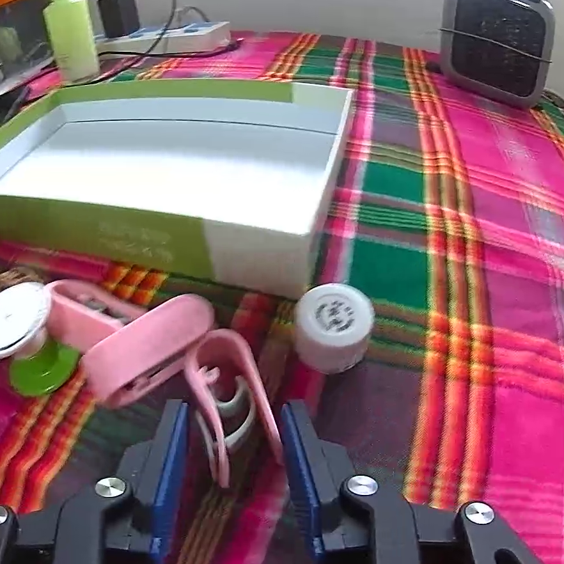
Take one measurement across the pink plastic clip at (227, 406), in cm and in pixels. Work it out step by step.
Real size ≈ 2.2 cm
Opposite edges: (199, 415), (267, 396)
Apparent size = √((267 - 199)² + (415 - 396)²) = 71 px
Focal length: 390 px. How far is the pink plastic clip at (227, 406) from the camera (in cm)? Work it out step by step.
Depth = focal length × real size / apparent size = 390 × 2.2 / 71 = 12.1 cm
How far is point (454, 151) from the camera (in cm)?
22.4
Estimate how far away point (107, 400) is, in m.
0.124
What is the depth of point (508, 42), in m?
0.237
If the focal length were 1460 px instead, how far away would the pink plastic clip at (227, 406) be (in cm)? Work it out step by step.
Depth = focal length × real size / apparent size = 1460 × 2.2 / 71 = 45.2 cm
